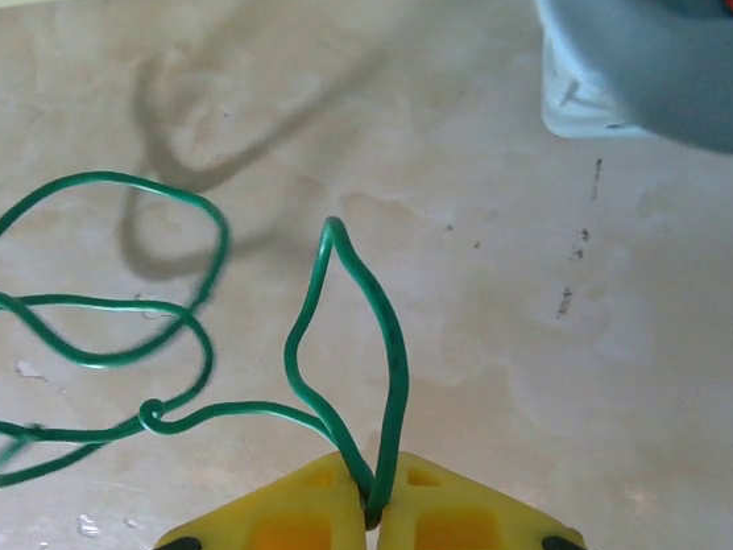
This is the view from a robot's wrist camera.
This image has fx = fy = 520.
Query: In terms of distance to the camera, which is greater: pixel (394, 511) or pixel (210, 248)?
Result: pixel (210, 248)
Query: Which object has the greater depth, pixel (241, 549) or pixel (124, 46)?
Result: pixel (124, 46)
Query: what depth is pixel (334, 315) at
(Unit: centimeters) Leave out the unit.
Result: 13.8
